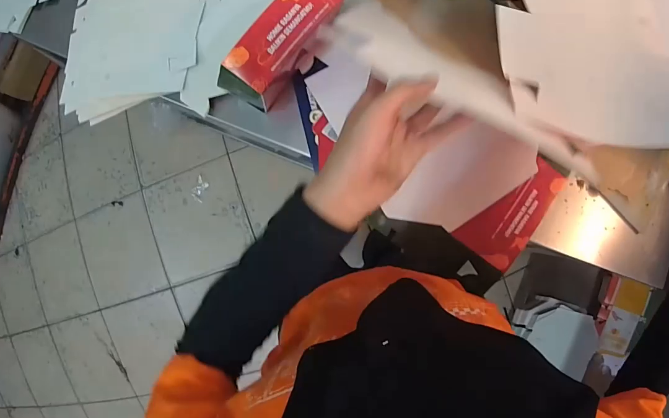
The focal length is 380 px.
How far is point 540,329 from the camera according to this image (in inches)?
39.56

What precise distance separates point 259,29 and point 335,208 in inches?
9.94

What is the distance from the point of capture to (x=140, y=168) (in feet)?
4.493

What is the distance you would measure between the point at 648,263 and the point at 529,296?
696 mm

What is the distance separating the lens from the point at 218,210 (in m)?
1.366

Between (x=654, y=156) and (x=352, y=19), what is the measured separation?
513mm

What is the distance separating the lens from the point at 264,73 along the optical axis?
41.4 cm

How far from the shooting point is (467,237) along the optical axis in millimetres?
505

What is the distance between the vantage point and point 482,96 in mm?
311

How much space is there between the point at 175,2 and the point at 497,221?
61.4cm

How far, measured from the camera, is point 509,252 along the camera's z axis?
505 millimetres

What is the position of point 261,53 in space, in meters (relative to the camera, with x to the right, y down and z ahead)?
(-0.088, -0.176, 0.407)

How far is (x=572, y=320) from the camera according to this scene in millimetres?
988

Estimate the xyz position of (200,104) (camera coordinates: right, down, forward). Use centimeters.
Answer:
(-19.4, -14.3, 50.9)

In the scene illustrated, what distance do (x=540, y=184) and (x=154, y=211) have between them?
1313 mm

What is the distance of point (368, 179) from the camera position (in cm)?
27.4

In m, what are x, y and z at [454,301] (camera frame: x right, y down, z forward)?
(0.112, 0.090, 0.345)
